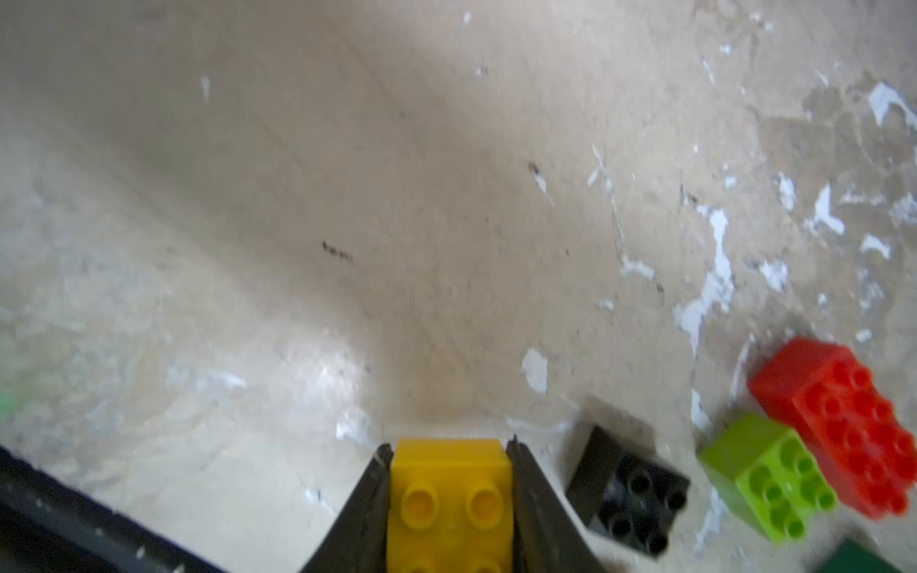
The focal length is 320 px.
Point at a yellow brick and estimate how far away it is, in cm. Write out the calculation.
Location: (450, 514)
Edge pixels: (391, 506), (512, 506)
Span in pixels = 512 - 391 = 121 px
True span ≈ 2.9 cm
Distance from the camera = focal length × true span / span in pixels = 320 × 2.9 / 121 = 7.7 cm
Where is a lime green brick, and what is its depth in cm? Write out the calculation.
Location: (759, 464)
Edge pixels: (729, 508), (809, 451)
Span in pixels = √((809 - 729)² + (508 - 451)²) = 98 px
True span ≈ 3.7 cm
Distance from the camera = focal length × true span / span in pixels = 320 × 3.7 / 98 = 12.1 cm
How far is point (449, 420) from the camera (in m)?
0.131
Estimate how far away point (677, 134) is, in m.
0.139
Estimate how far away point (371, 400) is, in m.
0.128
